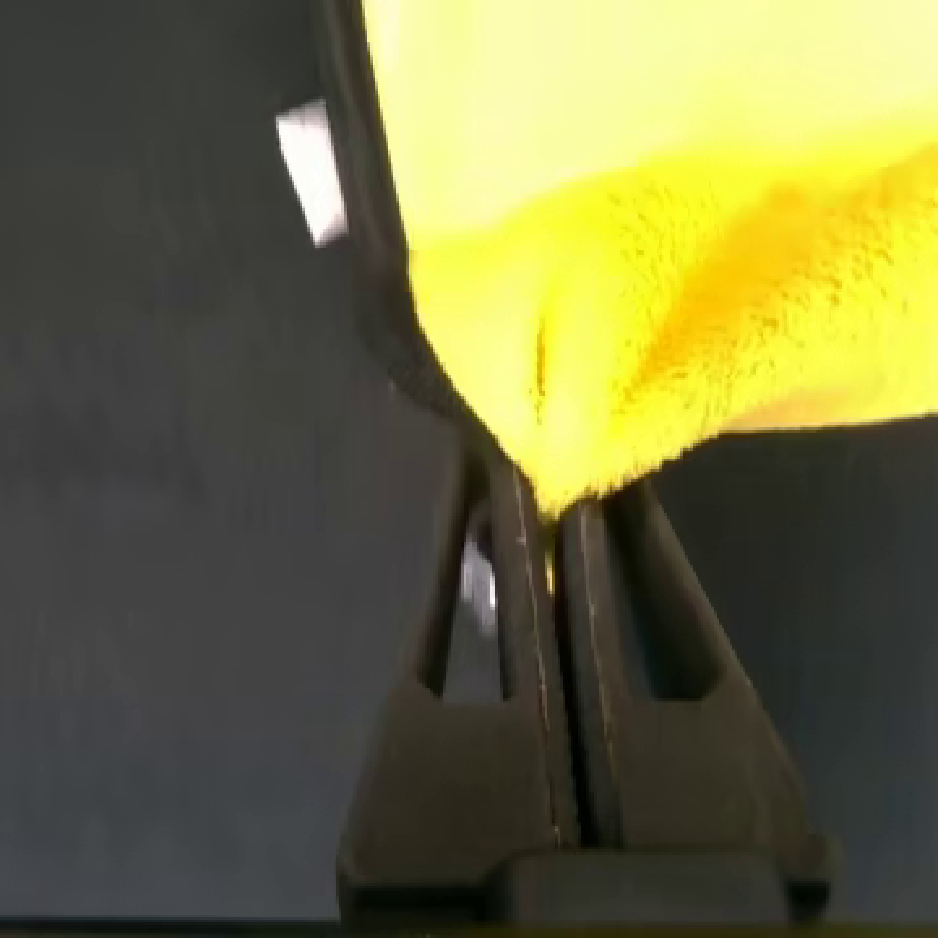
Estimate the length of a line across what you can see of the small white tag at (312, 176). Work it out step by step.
Actual size ≈ 3.1 cm
Endpoints: (299, 108), (326, 241)
Size in pixels = sqrt((326 - 299)^2 + (241 - 108)^2) = 136 px
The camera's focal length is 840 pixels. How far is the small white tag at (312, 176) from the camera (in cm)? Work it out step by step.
Distance from the camera = focal length * actual size / size in pixels = 840 * 3.1 / 136 = 19.1 cm
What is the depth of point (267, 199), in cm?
20.5
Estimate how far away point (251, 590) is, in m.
0.239
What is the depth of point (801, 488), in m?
0.237
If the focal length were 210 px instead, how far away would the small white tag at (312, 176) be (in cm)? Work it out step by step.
Distance from the camera = focal length * actual size / size in pixels = 210 * 3.1 / 136 = 4.8 cm
